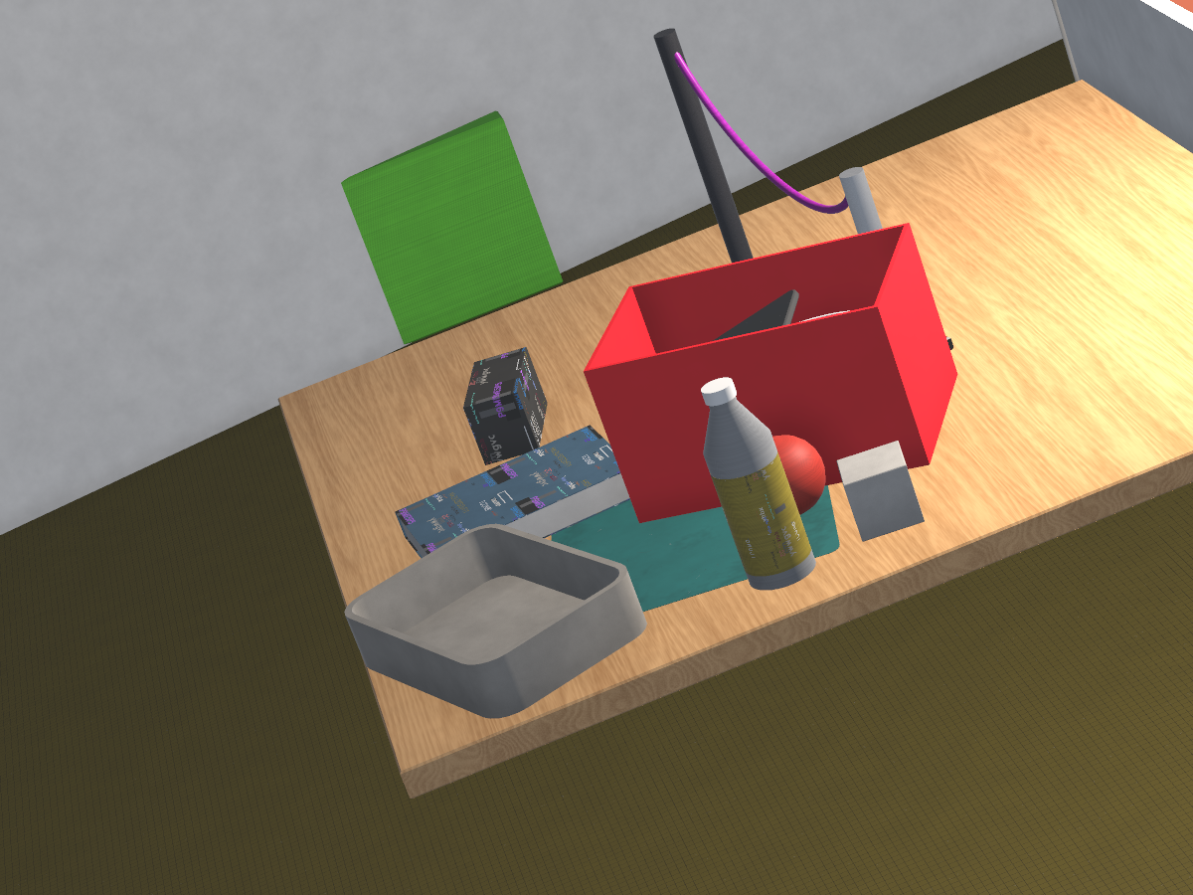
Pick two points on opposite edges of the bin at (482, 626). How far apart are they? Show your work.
Physical span ≈ 22.5 cm
Edge pixels: (396, 679), (600, 556)
Apparent span = √((600 − 396)² + (679 − 556)²) = 238 px
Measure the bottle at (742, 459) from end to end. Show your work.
Physical span ≈ 20.3 cm
Edge pixels: (714, 379), (787, 585)
Apparent span = √((787 − 714)² + (585 − 379)²) = 219 px
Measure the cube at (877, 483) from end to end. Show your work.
Physical span ≈ 8.0 cm
Edge pixels: (866, 450), (893, 531)
Apparent span = √((893 − 866)² + (531 − 450)²) = 85 px
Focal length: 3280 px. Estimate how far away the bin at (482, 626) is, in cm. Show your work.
Depth = focal length × physical span ÷ apparent span = 3280 × 22.5 ÷ 238 = 310.1 cm
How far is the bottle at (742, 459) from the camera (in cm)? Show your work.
Depth = focal length × physical span ÷ apparent span = 3280 × 20.3 ÷ 219 = 304.0 cm
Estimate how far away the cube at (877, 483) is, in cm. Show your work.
Depth = focal length × physical span ÷ apparent span = 3280 × 8.0 ÷ 85 = 308.7 cm
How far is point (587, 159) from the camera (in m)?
6.57
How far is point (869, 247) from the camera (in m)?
3.26
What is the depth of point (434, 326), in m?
6.53
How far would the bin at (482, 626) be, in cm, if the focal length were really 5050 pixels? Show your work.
Depth = focal length × physical span ÷ apparent span = 5050 × 22.5 ÷ 238 = 477.4 cm
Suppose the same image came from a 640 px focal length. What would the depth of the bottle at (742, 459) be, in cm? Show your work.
Depth = focal length × physical span ÷ apparent span = 640 × 20.3 ÷ 219 = 59.3 cm
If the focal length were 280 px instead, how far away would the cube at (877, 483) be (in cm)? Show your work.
Depth = focal length × physical span ÷ apparent span = 280 × 8.0 ÷ 85 = 26.4 cm
